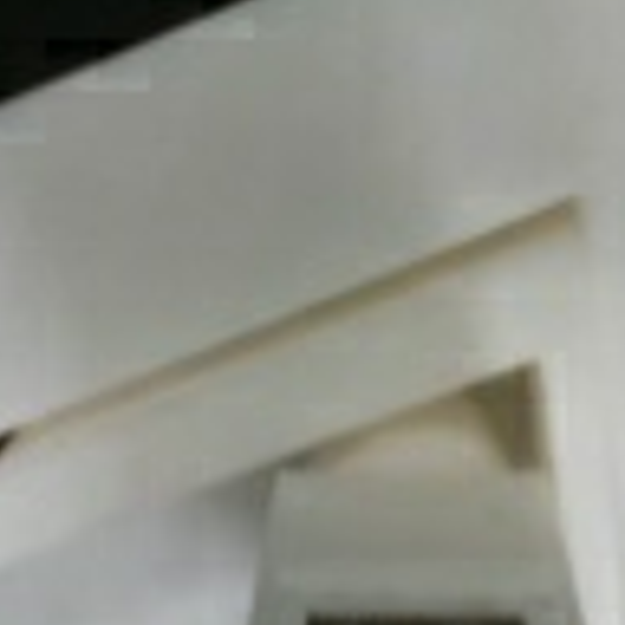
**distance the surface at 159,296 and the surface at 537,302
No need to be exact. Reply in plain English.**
Going straight from the surface at 159,296 to the surface at 537,302 covers 4 cm.

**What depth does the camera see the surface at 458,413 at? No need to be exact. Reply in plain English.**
In camera coordinates, the surface at 458,413 has a depth of 12 cm.

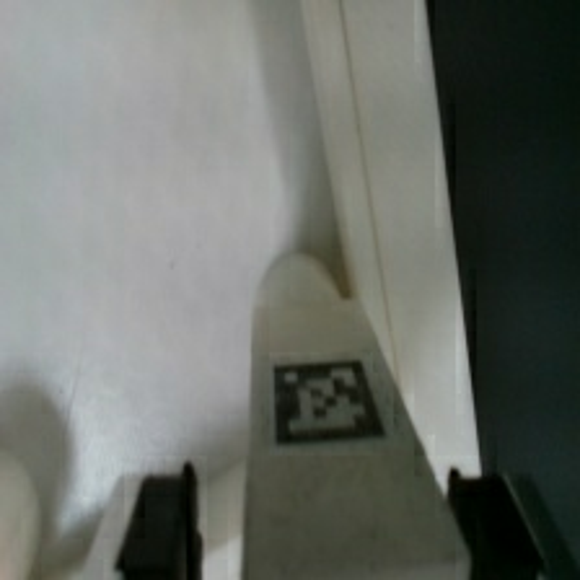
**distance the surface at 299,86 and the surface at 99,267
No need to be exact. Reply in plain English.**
Going straight from the surface at 299,86 to the surface at 99,267 covers 7 cm.

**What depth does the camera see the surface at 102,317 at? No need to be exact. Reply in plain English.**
In camera coordinates, the surface at 102,317 has a depth of 14 cm.

